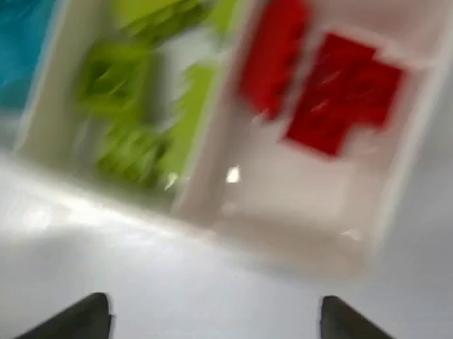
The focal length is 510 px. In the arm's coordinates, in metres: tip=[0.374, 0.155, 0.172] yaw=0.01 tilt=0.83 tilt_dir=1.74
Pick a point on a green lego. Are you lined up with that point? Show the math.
Green lego: at (162, 4)
Spot straight below the gripper: (269, 259)
Gap right in the image ≈ -0.052 m
Gap up in the image ≈ 0.136 m
Image right, in the arm's axes = (cos(yaw), sin(yaw)) = (cos(0.01), sin(0.01)) = (1.000, 0.010)
Image up, in the arm's axes = (-sin(yaw), cos(yaw)) = (-0.010, 1.000)
Move = gap right × image right + gap up × image up = -0.052 × (1.000, 0.010) + 0.136 × (-0.010, 1.000) = (-0.053, 0.135) m
Goal = tip + move = (0.374, 0.155) + (-0.053, 0.135) = (0.321, 0.290) m
Length of the move = √((-0.053)² + 0.135²) = 0.145 m
Lined up (within 0.02 m)? 0.145 ≥ 0.02, so no
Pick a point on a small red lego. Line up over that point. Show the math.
Small red lego: at (286, 18)
Spot straight below the gripper: (269, 259)
Gap right in the image ≈ 0.012 m
Gap up in the image ≈ 0.125 m
Image right, in the arm's axes = (cos(yaw), sin(yaw)) = (cos(0.01), sin(0.01)) = (1.000, 0.010)
Image up, in the arm's axes = (-sin(yaw), cos(yaw)) = (-0.010, 1.000)
Move = gap right × image right + gap up × image up = 0.012 × (1.000, 0.010) + 0.125 × (-0.010, 1.000) = (0.011, 0.125) m
Goal = tip + move = (0.374, 0.155) + (0.011, 0.125) = (0.385, 0.280) m
Length of the move = √(0.011² + 0.125²) = 0.125 m
Already lined up (within 0.02 m)? 0.125 ≥ 0.02, so no
